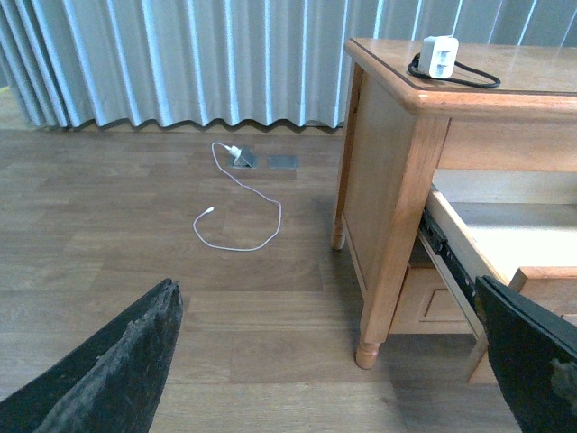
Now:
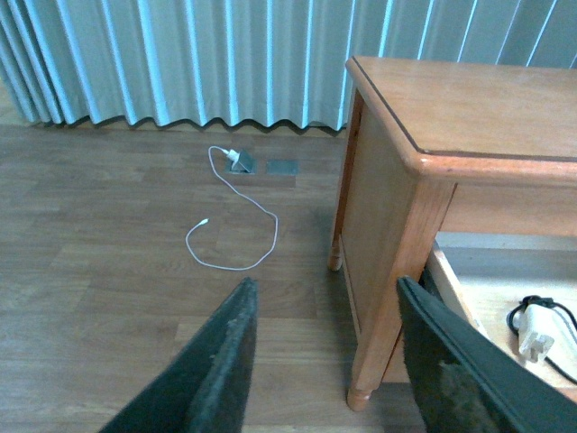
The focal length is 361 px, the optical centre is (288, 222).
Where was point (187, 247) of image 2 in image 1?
[195, 232]
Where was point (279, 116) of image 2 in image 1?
[278, 116]
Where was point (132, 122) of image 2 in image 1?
[136, 123]
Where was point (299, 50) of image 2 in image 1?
[296, 52]
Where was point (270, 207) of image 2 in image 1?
[273, 197]
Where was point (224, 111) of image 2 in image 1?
[225, 111]
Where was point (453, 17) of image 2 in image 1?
[441, 17]
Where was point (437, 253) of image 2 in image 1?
[436, 193]
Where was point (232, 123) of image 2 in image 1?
[232, 123]
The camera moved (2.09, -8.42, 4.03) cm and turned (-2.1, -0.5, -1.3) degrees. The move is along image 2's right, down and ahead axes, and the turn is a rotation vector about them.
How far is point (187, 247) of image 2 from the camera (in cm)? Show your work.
In image 1: (195, 232)
Lens distortion: small
Without the rotation = (195, 232) rotated by (2.1, 0.5, 1.3) degrees = (198, 217)
Shift in y = 217 − 247 = -30 px
Pixels from centre = 217 − 222 = -5 px
Depth = (focal length × move down − pixels from centre × move ahead) ÷ shift = (361 × (-8.42) − (-5) × 4.03) ÷ (-30) = (-3039.62 − (-20.15)) ÷ (-30) = -3019.47 ÷ (-30) = 100.6 cm
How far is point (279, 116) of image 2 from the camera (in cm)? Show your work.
In image 1: (278, 116)
Lens distortion: small
Without the rotation = (278, 116) rotated by (2.1, 0.5, 1.3) degrees = (284, 101)
Shift in y = 101 − 116 = -15 px
Pixels from centre = 101 − 222 = -121 px
Depth = (focal length × move down − pixels from centre × move ahead) ÷ shift = (361 × (-8.42) − (-121) × 4.03) ÷ (-15) = (-3039.62 − (-487.63)) ÷ (-15) = -2551.99 ÷ (-15) = 170.1 cm
